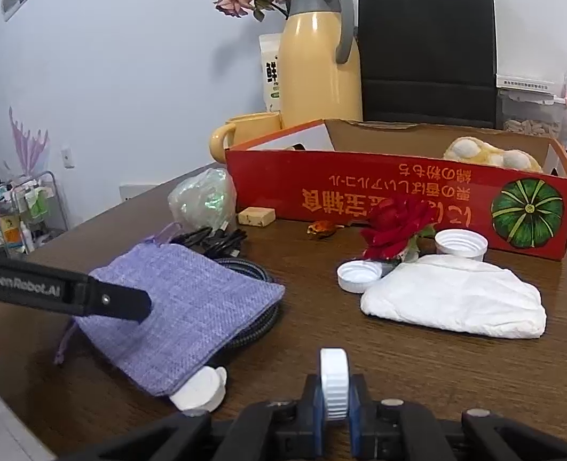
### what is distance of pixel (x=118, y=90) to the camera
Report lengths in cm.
123.5 cm.

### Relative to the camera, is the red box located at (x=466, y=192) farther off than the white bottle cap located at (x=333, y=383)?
Yes.

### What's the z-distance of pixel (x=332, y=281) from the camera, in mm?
274 mm.

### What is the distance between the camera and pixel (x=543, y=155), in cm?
42.1 cm.

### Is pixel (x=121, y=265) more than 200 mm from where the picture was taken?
Yes.

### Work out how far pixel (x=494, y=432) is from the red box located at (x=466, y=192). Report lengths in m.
0.251 m.

